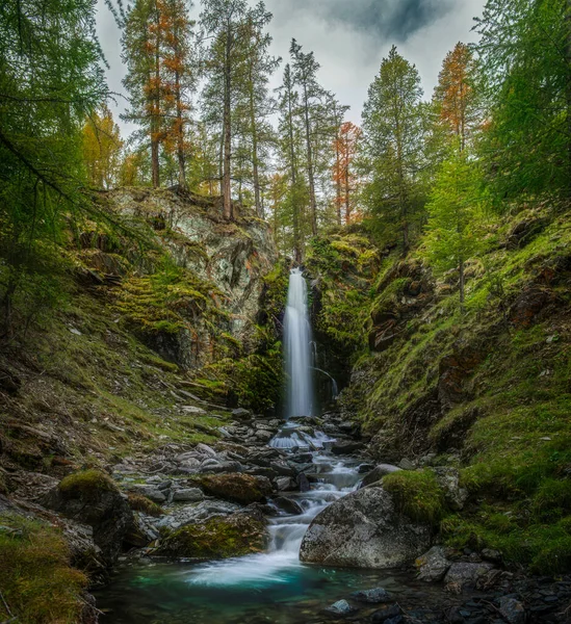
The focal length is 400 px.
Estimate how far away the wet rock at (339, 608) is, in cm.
413.3
